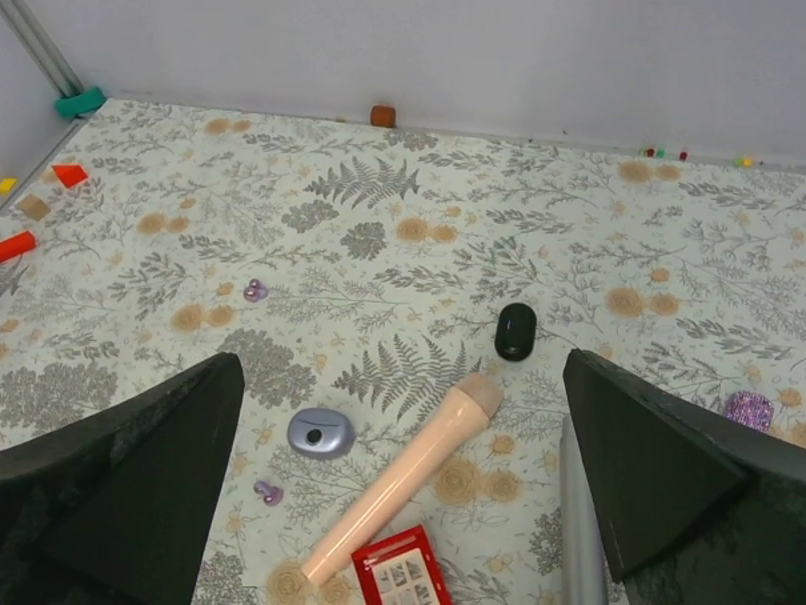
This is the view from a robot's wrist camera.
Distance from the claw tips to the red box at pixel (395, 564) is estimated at sixteen inches.
